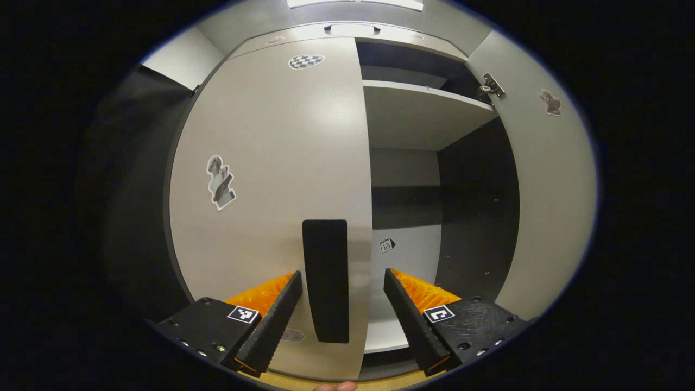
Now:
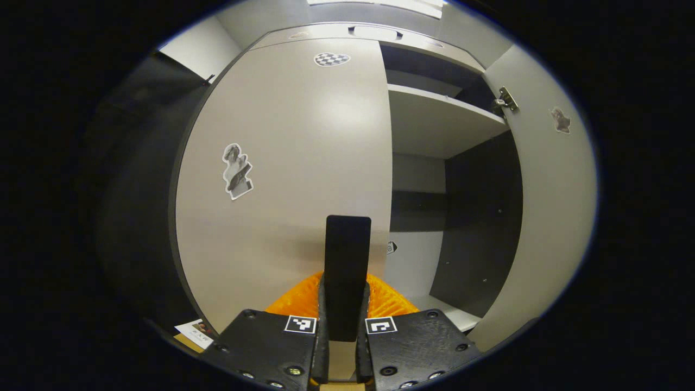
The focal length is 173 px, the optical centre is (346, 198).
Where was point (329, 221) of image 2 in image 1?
[305, 226]
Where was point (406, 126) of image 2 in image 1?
[391, 121]
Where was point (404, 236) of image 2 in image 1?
[402, 232]
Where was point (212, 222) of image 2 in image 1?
[205, 232]
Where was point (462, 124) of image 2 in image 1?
[448, 114]
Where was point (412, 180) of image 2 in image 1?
[404, 175]
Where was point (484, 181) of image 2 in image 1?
[477, 171]
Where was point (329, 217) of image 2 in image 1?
[304, 222]
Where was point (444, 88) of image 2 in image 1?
[427, 79]
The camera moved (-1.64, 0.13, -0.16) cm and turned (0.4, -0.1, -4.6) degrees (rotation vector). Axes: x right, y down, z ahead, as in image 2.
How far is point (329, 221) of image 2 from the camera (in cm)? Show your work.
Match in image 1: (305, 226)
Lens distortion: small
Without the rotation = (305, 226) rotated by (-0.4, 0.1, 4.6) degrees = (303, 224)
Parallax in x = 303 - 329 = -26 px
Pixels from centre = 303 - 346 = -43 px
Depth = (focal length * move right - pixels from centre * move ahead) / parallax = (173 * (-1.64) - (-43) * (-0.16)) / (-26) = (-283.72 - 6.88) / (-26) = -290.6 / (-26) = 11.2 cm
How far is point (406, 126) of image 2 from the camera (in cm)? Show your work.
Match in image 1: (391, 121)
Lens distortion: too large to triangulate
Depth by eye ~ 27.6 cm
